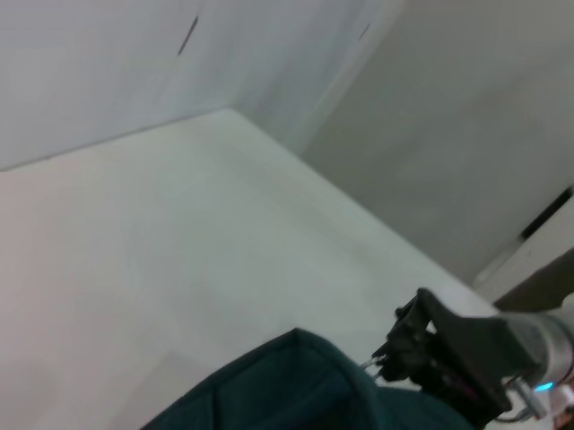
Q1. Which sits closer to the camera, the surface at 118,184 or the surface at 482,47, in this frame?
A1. the surface at 118,184

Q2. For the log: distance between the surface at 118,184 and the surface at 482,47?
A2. about 3.9 feet

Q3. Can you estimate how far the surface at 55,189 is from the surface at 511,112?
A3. about 4.2 feet

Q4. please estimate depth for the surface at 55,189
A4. about 1.5 feet

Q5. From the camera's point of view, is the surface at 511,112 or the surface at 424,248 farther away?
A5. the surface at 424,248

